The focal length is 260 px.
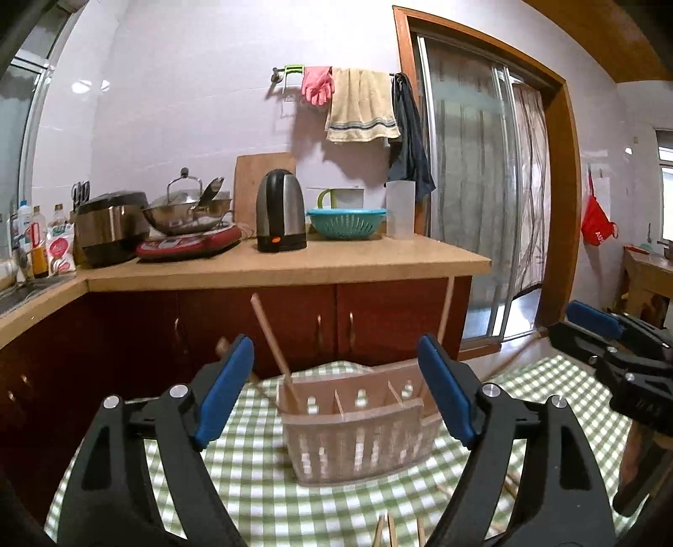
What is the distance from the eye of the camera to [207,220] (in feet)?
2.364

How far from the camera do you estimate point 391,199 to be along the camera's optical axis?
35.62 inches

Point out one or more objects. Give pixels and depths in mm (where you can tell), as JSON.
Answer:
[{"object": "glass sliding door", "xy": [484, 211]}, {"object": "wooden kitchen counter", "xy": [295, 263], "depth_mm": 580}, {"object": "kettle", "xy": [280, 211], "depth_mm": 664}, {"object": "green checked tablecloth", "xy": [253, 484], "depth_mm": 232}, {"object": "teal colander", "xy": [347, 221], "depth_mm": 822}, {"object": "translucent pink utensil basket", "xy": [358, 438], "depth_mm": 213}]

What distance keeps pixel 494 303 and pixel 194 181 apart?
70.10 inches

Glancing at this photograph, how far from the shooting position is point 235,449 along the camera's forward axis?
28.6 cm

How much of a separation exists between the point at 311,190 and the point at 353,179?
27.1 centimetres

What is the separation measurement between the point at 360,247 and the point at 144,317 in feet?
2.096

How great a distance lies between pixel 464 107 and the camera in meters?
1.255

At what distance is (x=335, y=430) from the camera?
205 mm

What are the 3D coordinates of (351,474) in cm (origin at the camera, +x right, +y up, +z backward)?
(1.8, -23.9, -23.6)

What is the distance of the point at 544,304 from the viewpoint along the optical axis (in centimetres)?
164.7

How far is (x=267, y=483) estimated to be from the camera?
0.778ft

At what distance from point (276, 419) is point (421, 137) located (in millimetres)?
1098

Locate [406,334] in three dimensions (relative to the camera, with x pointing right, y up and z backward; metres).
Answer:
(0.181, -0.161, -0.634)

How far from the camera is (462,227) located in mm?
1455

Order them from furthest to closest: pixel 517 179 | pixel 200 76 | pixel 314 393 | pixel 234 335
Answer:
pixel 517 179
pixel 200 76
pixel 234 335
pixel 314 393

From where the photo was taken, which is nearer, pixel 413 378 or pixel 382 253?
pixel 413 378
